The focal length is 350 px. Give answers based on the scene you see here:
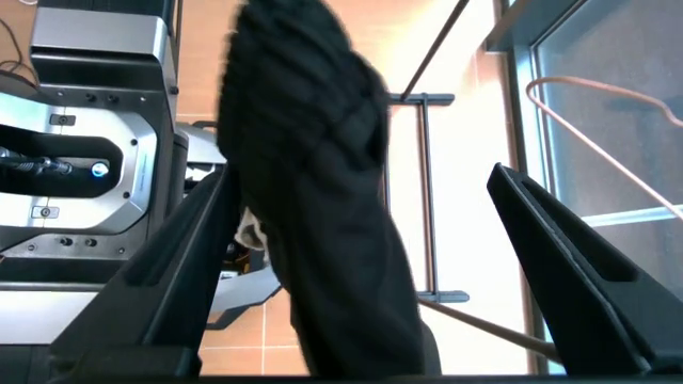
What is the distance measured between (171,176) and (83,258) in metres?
0.137

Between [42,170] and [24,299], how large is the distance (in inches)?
5.25

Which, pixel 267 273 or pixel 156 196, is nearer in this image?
pixel 156 196

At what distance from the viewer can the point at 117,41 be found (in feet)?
1.253

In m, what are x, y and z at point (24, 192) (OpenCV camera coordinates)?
(-0.330, -0.001, 0.355)

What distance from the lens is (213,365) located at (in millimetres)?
1132

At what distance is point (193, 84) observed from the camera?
48.63 inches

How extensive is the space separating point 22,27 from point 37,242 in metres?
1.277

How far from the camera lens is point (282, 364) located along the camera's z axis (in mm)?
1151

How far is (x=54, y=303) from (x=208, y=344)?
927mm

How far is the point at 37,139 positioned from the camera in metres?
0.366

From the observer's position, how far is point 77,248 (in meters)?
0.367

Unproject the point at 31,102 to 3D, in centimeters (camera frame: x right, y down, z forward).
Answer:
(-32.9, -9.7, 36.2)

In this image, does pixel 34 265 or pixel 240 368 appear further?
pixel 240 368

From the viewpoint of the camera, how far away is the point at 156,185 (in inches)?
15.63

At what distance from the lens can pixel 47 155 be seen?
37.8 cm

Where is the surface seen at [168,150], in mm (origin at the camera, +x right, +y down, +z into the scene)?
(-210, -52, 419)

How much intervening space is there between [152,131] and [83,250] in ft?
0.483

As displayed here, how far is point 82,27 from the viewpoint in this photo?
0.380 meters

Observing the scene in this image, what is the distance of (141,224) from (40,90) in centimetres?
19.1

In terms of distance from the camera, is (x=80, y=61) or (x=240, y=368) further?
(x=240, y=368)
